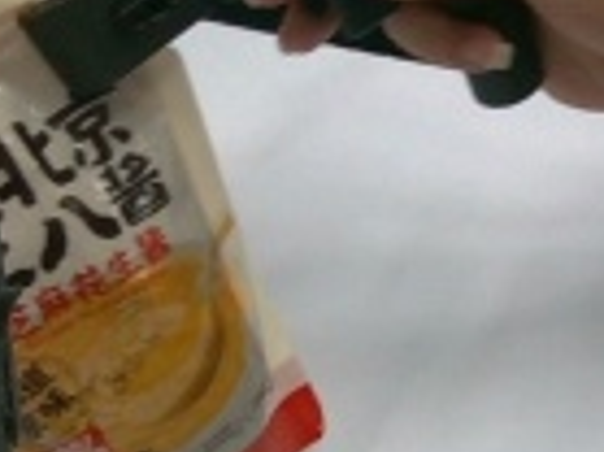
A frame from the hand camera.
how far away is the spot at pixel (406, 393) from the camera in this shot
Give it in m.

The depth is 0.338 metres.

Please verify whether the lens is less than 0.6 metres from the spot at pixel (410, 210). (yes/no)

yes

